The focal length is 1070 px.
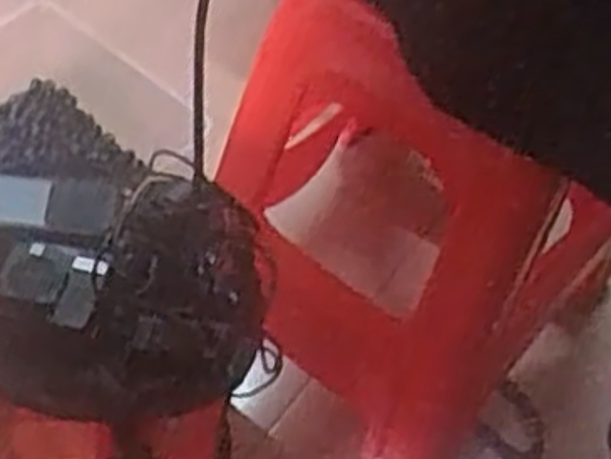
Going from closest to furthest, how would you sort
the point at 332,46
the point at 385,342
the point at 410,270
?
1. the point at 332,46
2. the point at 385,342
3. the point at 410,270

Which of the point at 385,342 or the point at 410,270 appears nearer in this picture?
the point at 385,342

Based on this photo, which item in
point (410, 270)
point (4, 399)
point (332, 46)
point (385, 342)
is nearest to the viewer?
point (4, 399)

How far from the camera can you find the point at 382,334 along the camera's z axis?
106.9 cm

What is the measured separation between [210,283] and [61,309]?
115mm

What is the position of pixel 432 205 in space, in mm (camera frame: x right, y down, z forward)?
(154, -29, 1341)

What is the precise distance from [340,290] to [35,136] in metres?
0.492

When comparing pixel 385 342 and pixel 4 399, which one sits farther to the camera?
pixel 385 342

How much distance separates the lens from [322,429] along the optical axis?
1.130 metres

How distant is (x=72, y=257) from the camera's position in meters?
0.780

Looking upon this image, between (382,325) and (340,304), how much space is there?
0.046 m

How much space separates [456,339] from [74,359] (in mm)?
416

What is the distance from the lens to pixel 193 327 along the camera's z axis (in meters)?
0.781

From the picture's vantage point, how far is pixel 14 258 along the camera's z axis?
78.3 cm

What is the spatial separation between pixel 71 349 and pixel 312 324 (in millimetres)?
381

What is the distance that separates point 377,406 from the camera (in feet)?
3.629

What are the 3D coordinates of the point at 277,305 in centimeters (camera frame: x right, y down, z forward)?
(-3.0, 7.8, 109.9)

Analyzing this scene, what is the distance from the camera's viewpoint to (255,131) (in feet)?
3.435

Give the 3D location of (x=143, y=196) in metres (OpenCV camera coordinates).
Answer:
(-0.125, -0.025, 0.816)

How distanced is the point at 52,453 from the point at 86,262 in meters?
0.162

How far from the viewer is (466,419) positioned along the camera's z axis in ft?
3.535

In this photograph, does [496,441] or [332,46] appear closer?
[332,46]

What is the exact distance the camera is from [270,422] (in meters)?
1.158
